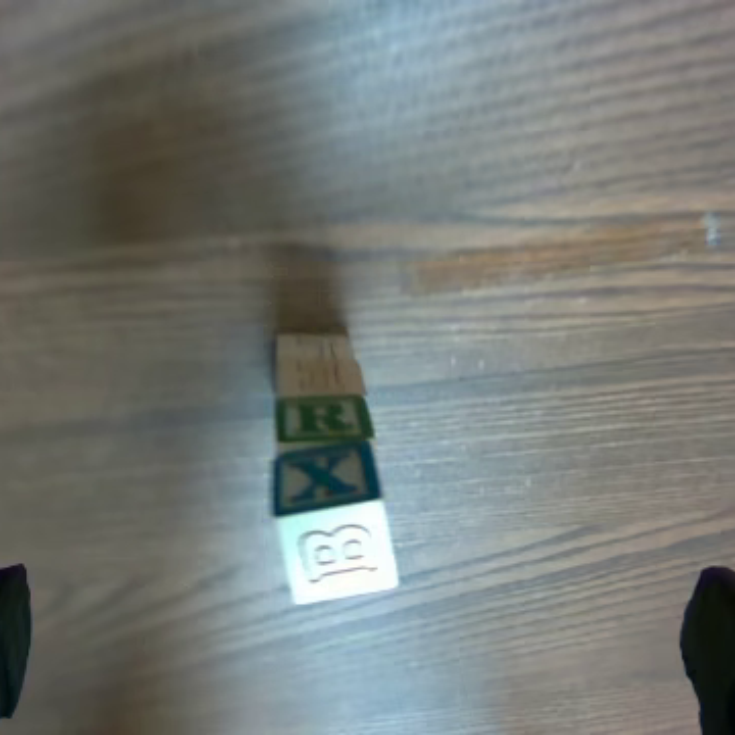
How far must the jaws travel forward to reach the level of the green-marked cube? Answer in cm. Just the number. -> 11.1
